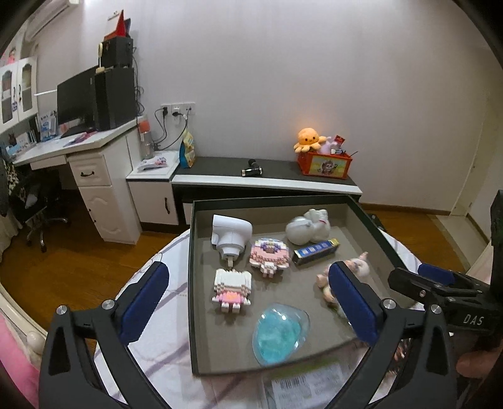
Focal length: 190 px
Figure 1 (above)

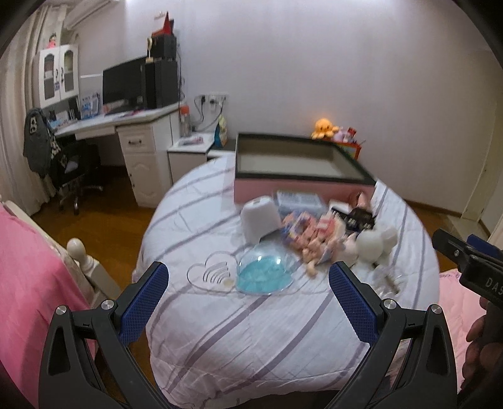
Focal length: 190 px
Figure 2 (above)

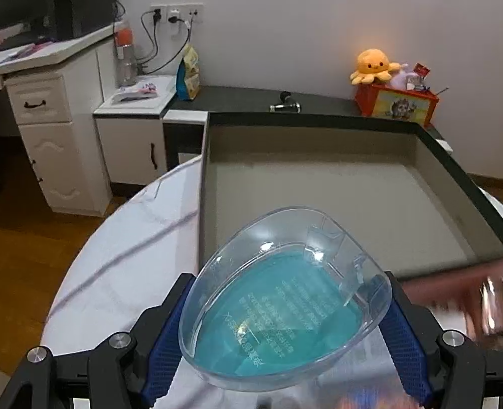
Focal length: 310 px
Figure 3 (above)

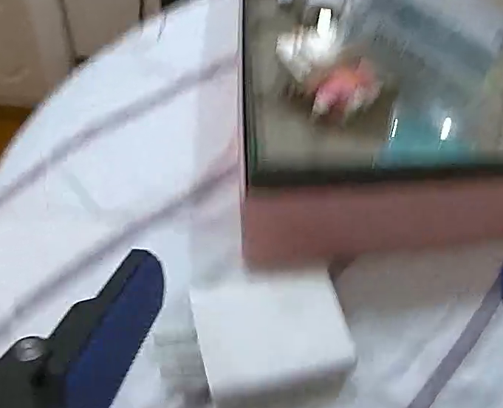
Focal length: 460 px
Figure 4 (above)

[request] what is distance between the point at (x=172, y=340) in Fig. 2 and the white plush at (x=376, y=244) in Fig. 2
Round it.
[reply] It comes to 29 centimeters.
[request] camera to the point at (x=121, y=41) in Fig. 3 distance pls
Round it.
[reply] 111 centimeters or so.
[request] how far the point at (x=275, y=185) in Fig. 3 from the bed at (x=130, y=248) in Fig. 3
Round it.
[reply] 17 centimeters
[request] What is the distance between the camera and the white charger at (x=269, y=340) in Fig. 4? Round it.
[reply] The depth is 14 centimeters.
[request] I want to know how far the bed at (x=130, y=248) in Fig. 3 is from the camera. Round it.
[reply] Looks like 26 centimeters.
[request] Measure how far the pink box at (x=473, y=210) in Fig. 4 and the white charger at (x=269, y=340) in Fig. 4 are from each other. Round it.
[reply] I get 9 centimeters.
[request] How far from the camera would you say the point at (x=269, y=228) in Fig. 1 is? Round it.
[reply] Roughly 32 centimeters from the viewpoint.
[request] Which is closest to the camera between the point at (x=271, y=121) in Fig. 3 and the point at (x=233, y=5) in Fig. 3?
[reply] It looks like the point at (x=271, y=121) in Fig. 3 is nearer.
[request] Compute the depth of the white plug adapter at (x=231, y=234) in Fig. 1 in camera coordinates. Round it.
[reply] 25 centimeters from the camera.
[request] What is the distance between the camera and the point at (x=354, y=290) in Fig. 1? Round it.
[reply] Somewhere near 8 centimeters.
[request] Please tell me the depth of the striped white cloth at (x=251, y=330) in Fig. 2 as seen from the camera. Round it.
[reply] Its depth is about 17 centimeters.
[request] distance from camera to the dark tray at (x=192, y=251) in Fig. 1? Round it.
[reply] Roughly 23 centimeters from the viewpoint.
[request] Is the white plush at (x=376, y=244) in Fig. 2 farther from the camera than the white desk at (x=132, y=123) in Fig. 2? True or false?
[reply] false
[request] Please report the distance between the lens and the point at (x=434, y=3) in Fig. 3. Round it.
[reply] Estimated at 99 centimeters.
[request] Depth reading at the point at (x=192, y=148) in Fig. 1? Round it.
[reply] Maybe 118 centimeters.
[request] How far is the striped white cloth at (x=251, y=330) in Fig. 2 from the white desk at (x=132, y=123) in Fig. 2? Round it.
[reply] It comes to 130 centimeters.
